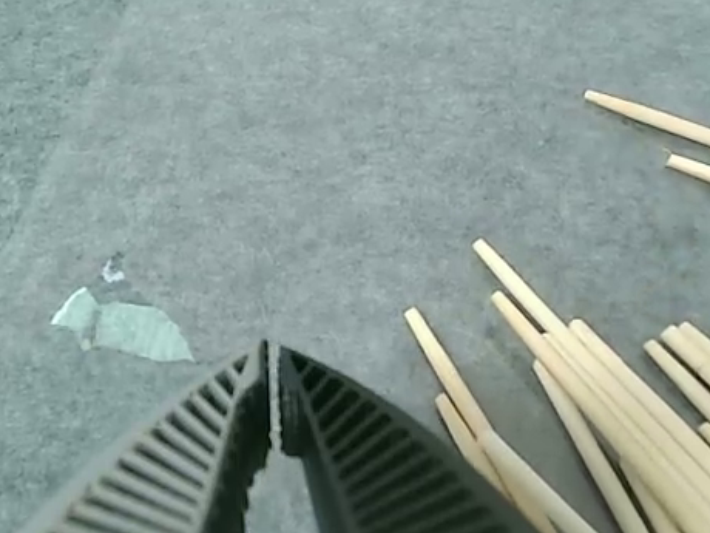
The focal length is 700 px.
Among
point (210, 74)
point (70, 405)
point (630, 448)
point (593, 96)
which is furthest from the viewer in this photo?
point (210, 74)

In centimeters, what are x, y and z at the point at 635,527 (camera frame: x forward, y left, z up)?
(18.4, -7.1, -6.6)

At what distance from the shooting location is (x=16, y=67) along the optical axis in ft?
1.03

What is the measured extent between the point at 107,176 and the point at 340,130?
0.09m

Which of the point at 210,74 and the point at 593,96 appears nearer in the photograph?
the point at 593,96

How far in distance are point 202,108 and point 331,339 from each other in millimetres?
124

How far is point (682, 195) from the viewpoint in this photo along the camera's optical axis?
0.25 metres

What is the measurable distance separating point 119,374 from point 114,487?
5.42 inches

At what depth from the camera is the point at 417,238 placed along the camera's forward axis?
0.24 m

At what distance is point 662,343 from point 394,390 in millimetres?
82

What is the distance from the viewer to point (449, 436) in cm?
20.5

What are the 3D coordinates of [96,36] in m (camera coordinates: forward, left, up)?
(0.323, 0.122, 0.109)

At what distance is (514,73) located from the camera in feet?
0.94

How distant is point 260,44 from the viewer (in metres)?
0.31

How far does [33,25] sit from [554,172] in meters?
0.26

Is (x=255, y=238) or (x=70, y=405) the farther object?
(x=255, y=238)

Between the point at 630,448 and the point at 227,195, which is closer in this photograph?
the point at 630,448

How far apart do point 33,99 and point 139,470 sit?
255 mm

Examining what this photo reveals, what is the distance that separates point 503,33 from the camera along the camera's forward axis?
0.30 meters

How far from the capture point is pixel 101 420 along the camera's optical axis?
0.705ft

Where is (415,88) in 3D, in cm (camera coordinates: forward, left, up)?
(28.5, -2.5, 7.3)

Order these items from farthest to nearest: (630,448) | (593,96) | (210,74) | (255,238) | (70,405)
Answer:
(210,74) > (593,96) > (255,238) > (70,405) > (630,448)

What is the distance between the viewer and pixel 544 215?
245 mm
